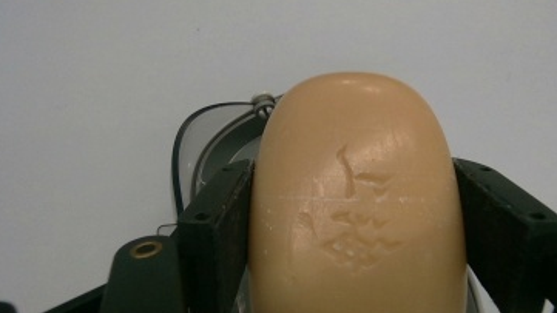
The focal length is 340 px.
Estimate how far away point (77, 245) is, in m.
0.158
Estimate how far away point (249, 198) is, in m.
0.089
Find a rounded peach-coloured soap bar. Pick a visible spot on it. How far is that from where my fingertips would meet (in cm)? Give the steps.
Where the fingertips would meet: at (345, 185), depth ≈ 11.4 cm
Rounded peach-coloured soap bar: at (358, 256), depth ≈ 7.5 cm
Ahead = object depth − fingertip depth = 7.5 − 11.4 = -3.9 cm
Right of the fingertips ≈ 0.0 cm
Down from the fingertips ≈ 1.3 cm
Straight-line distance = √(ahead² + right² + down²) = √((-3.9)² + 0.0² + 1.3²) = 4.1 cm
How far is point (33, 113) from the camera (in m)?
0.195
